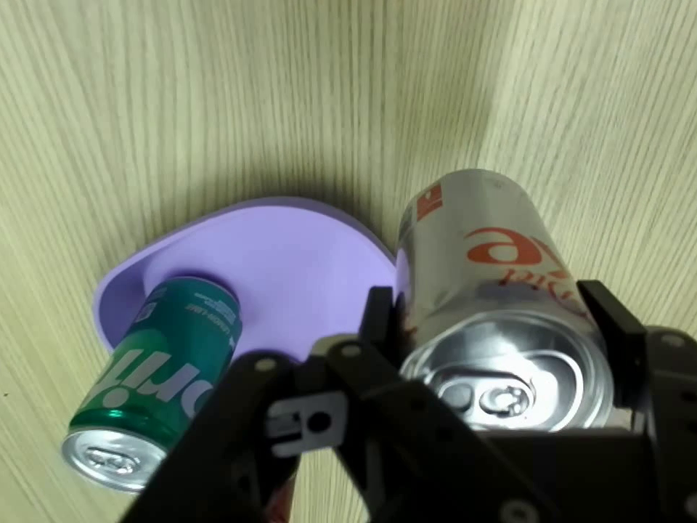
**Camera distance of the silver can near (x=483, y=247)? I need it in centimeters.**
It's about 14.7cm away.

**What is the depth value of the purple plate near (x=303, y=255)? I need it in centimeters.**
I'd say 30.3cm.

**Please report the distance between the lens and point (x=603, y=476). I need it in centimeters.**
Roughly 8.2cm from the viewpoint.

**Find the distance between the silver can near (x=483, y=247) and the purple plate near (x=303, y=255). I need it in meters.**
Around 0.169m, point to point.

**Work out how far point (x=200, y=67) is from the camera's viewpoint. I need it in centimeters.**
Looks like 24.4cm.

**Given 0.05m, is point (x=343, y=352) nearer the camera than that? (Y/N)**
N

